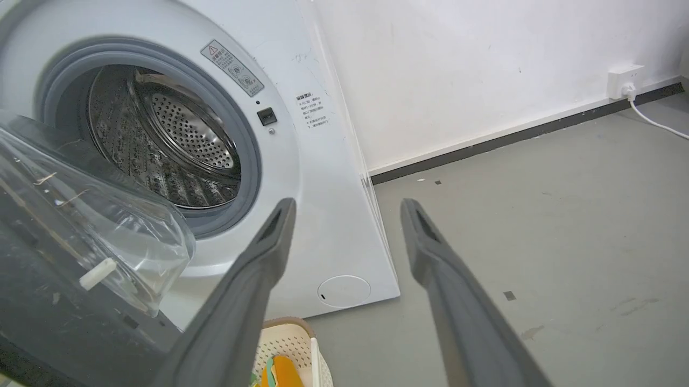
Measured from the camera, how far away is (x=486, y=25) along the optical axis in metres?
0.747

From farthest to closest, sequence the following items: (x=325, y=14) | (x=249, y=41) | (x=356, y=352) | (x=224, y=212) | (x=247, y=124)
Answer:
(x=325, y=14) > (x=356, y=352) > (x=224, y=212) > (x=247, y=124) > (x=249, y=41)

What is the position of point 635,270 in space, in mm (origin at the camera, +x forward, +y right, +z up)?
(480, 565, -152)

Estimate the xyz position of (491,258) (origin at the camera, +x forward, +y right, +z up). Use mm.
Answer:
(617, 348, -156)

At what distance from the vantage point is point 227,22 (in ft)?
0.985

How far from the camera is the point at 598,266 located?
0.516 m

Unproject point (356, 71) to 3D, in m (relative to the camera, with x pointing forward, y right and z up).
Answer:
(0.806, 0.040, 0.368)

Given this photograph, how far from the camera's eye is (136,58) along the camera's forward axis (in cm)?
32.7

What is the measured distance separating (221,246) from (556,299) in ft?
2.145

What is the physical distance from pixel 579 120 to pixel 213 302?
4.050ft

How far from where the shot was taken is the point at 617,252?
0.522m

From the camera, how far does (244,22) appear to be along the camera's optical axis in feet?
0.987

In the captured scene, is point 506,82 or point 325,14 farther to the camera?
point 506,82

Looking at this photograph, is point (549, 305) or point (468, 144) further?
point (468, 144)

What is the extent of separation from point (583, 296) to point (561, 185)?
354 mm

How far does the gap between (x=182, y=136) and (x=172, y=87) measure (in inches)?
5.90

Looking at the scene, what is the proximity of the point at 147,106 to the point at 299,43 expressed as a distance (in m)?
0.648

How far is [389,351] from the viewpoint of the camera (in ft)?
1.721

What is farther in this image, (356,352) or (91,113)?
(356,352)

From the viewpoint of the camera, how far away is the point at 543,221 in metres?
0.649

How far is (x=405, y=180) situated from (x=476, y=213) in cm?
30.7

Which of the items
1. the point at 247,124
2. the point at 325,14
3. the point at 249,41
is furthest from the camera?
the point at 325,14

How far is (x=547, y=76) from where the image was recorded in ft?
2.717
